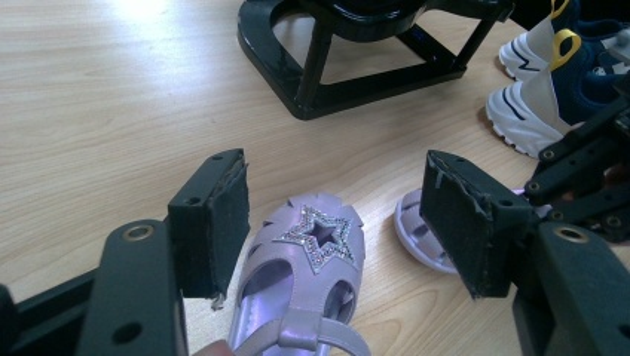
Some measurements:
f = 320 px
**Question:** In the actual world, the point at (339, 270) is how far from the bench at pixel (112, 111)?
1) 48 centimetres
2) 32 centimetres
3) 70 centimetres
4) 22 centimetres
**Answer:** 4

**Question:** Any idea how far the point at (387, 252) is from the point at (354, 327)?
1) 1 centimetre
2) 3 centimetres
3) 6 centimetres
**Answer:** 3

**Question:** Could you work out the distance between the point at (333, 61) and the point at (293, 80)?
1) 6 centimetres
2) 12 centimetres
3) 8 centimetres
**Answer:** 3

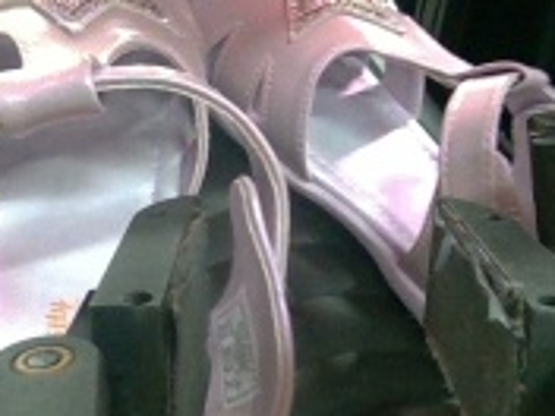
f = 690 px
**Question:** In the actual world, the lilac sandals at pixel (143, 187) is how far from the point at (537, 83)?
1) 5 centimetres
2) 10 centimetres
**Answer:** 2

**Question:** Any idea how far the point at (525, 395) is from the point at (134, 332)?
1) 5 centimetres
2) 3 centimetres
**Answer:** 1

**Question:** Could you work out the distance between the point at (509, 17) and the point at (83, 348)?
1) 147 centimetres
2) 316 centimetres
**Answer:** 1

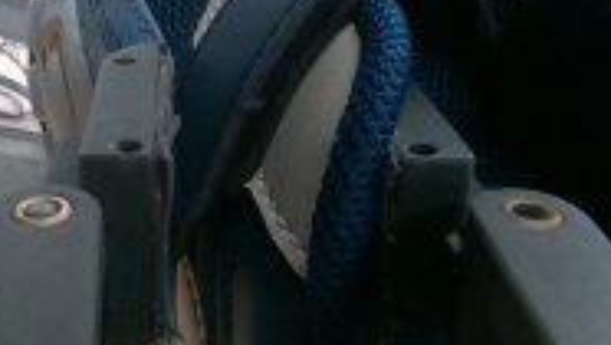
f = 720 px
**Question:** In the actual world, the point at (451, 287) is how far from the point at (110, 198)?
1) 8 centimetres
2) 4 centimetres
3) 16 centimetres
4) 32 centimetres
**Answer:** 2

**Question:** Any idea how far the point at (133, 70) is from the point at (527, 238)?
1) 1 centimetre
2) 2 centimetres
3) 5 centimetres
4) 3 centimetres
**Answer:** 3

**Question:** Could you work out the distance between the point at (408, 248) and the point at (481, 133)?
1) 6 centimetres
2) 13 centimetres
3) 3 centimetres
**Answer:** 1

